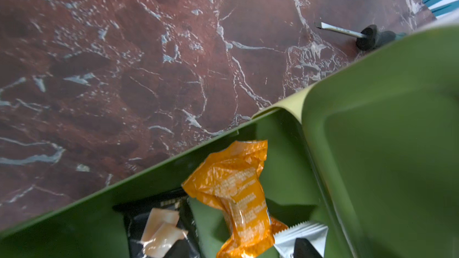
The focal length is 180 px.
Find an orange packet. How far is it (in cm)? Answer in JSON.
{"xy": [224, 184], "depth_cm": 13.2}
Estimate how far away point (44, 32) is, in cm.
12.2
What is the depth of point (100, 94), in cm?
13.2
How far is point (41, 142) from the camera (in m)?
0.118
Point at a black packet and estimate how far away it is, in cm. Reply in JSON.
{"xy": [171, 200], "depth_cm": 12.5}
